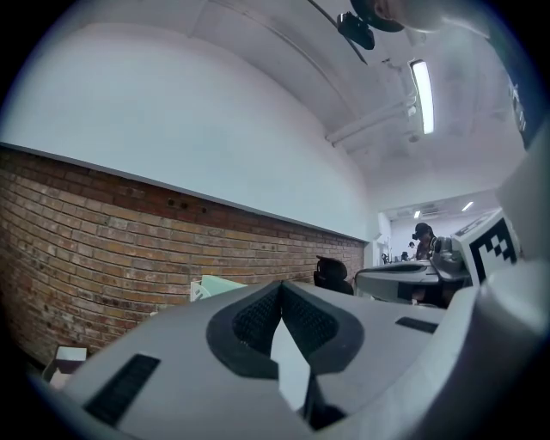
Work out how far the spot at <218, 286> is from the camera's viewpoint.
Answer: Relative to the camera, the spot at <218, 286> sits at a depth of 346 millimetres.
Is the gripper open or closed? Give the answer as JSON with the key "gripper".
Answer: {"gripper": "closed"}
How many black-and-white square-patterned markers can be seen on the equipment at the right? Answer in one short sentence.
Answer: There is one black-and-white patterned marker.
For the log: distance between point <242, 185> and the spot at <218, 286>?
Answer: Measured point to point, point <242, 185> and the spot at <218, 286> are 574 millimetres apart.
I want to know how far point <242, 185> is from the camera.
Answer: Point <242, 185> has a depth from the camera of 751 millimetres.
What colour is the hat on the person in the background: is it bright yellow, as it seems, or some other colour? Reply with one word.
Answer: Black
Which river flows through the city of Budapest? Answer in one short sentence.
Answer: The Danube flows through Budapest.
